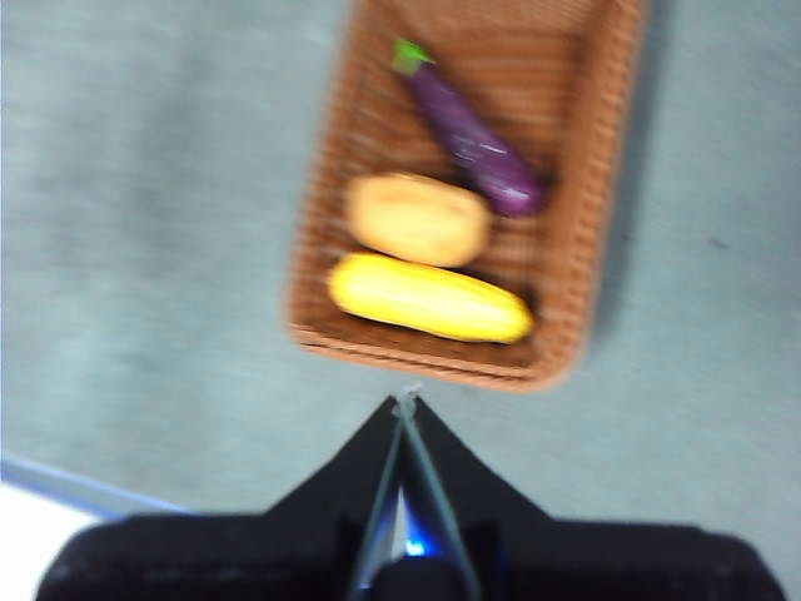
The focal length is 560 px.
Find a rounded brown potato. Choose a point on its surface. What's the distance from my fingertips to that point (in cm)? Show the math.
Where the fingertips would meet: at (409, 407), depth: about 13.4 cm
Rounded brown potato: at (417, 218), depth: about 36.1 cm
Ahead = object depth - fingertip depth = 36.1 - 13.4 = 22.7 cm
Right of the fingertips: about 0.5 cm
Down from the fingertips: about -7.7 cm
Straight-line distance = sqrt(ahead^2 + right^2 + down^2) = sqrt(22.7^2 + 0.5^2 + (-7.7)^2) = 24.0 cm
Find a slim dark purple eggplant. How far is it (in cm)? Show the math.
Location: (473, 144)
Edge pixels: (443, 147), (478, 117)
Size in pixels = sqrt((478 - 443)^2 + (147 - 117)^2) = 46 px
Real size: about 3.0 cm
Depth = focal length * real size / size in pixels = 560 * 3.0 / 46 = 36.5 cm
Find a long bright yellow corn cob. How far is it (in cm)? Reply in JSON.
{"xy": [429, 298], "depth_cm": 37.0}
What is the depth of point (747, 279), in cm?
35.7
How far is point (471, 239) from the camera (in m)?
0.370
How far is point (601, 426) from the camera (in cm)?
36.9
